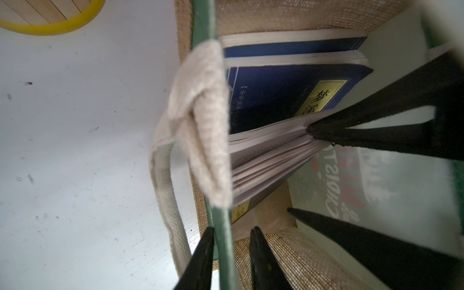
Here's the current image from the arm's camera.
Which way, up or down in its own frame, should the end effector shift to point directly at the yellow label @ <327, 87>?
Up.
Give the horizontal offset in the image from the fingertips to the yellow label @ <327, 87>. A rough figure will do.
Right by 9 centimeters.
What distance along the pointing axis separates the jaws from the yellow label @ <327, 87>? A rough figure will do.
9 centimeters.
